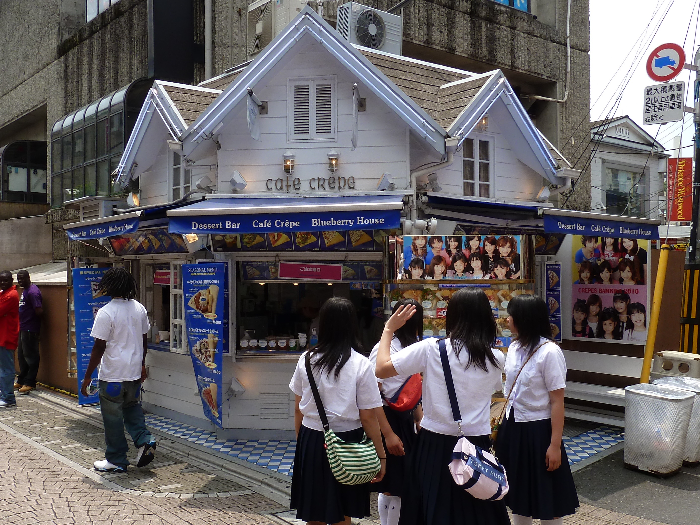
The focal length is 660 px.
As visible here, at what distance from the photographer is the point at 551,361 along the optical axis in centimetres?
423

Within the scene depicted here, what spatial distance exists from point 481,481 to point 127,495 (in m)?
3.82

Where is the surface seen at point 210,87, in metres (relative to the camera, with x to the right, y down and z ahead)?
(-2.37, -2.94, 11.16)

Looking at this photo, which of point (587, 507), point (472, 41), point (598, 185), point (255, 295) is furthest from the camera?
point (598, 185)

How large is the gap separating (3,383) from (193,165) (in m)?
4.47

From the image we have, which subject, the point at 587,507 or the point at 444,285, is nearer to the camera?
the point at 587,507

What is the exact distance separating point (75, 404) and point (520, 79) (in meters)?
15.5

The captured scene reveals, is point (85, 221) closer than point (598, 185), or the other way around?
point (85, 221)

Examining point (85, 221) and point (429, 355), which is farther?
point (85, 221)

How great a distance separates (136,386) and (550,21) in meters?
18.0

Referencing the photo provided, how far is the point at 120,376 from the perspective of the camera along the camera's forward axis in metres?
6.57

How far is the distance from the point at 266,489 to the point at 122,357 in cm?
196

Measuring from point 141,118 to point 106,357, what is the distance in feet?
15.8

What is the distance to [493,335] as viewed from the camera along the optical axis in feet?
12.1

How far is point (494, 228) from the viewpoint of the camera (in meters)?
10.1

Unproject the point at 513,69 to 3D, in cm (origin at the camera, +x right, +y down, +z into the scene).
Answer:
(458, -541, 1894)

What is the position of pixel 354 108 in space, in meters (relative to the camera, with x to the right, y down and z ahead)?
(0.05, -2.04, 8.81)

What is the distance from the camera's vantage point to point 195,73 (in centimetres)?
1538

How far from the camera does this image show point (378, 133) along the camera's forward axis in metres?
8.95

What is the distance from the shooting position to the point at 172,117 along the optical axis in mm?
9379

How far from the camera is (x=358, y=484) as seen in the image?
3.80 meters

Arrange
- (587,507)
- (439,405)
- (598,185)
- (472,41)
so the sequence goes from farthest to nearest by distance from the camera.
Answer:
(598,185) > (472,41) > (587,507) > (439,405)

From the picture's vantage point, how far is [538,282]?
10.1 meters
